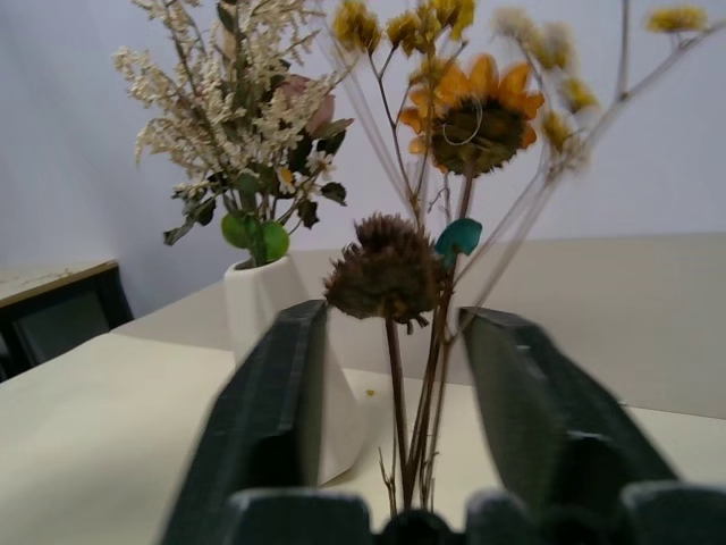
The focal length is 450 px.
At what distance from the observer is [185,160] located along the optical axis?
0.266m

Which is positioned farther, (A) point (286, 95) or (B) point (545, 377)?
(A) point (286, 95)

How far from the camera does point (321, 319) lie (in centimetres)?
10.0

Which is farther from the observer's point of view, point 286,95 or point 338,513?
point 286,95

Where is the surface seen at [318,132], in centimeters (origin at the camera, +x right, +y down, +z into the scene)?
(-2.6, -9.0, 28.7)

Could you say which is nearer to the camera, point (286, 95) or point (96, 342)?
point (286, 95)

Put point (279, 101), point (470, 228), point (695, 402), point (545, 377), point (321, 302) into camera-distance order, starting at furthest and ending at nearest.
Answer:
point (695, 402), point (279, 101), point (470, 228), point (321, 302), point (545, 377)

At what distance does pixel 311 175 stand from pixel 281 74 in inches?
2.52

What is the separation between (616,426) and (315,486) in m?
0.045

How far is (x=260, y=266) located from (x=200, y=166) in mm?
70

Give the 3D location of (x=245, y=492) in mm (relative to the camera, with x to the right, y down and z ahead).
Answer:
(-14, 27, 54)

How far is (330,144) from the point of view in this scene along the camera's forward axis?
293mm

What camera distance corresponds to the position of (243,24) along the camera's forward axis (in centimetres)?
23.2

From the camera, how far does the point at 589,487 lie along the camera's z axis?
0.063 meters

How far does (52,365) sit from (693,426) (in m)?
0.766

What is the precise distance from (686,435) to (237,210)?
315mm

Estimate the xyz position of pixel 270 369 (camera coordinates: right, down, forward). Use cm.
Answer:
(-1.4, 1.5, 6.9)

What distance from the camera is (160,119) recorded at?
257 millimetres

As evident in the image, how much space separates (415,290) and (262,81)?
181mm

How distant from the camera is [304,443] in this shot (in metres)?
0.062

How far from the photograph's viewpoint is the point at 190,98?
257 mm

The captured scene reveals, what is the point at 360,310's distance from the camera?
4.69 inches

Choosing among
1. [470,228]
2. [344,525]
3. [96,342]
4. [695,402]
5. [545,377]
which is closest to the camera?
[344,525]
